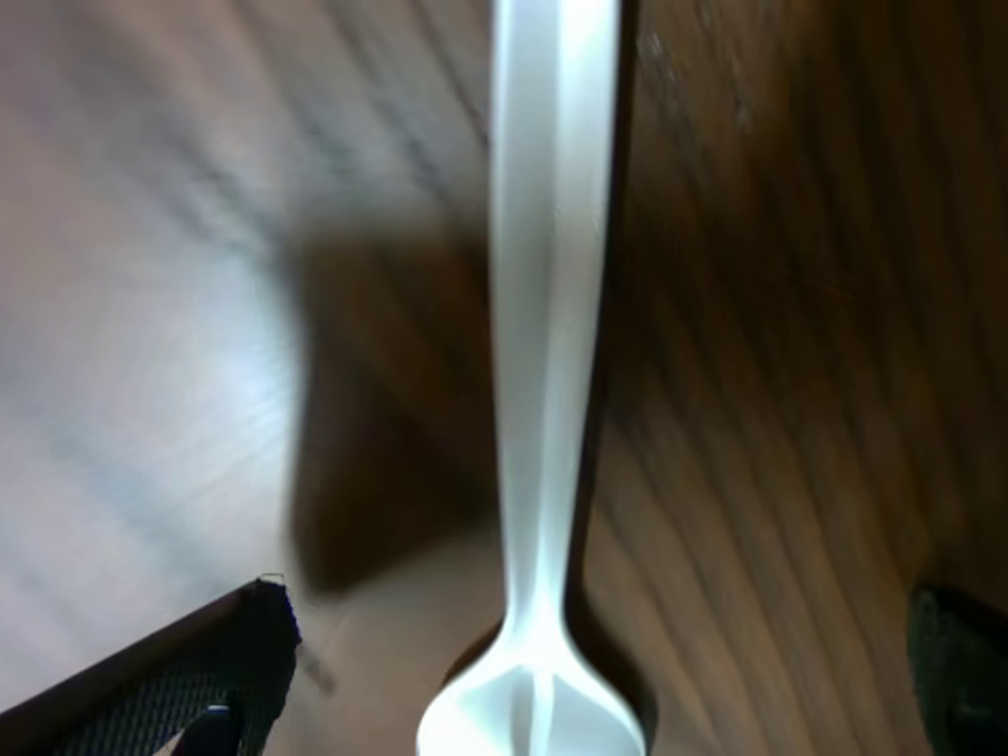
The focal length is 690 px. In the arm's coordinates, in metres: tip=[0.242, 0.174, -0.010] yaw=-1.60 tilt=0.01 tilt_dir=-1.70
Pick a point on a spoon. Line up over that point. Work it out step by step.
Spoon: at (530, 704)
Spot straight below the gripper: (586, 599)
Gap right in the picture ≈ -0.008 m
Gap up in the picture ≈ -0.020 m
Picture right, in the arm's axes = (cos(yaw), sin(yaw)) = (cos(-1.60), sin(-1.60)) = (-0.029, -1.000)
Picture up, in the arm's axes = (-sin(yaw), cos(yaw)) = (1.000, -0.029)
Move = gap right · picture right + gap up · picture up = -0.008 · (-0.029, -1.000) + (-0.020) · (1.000, -0.029) = (-0.020, 0.009) m
New position = tip + move = (0.242, 0.174) + (-0.020, 0.009) = (0.222, 0.183) m
Distance to move = √((-0.020)² + 0.009²) = 0.022 m
Lined up already (within 0.02 m)? 0.022 ≥ 0.02, so no
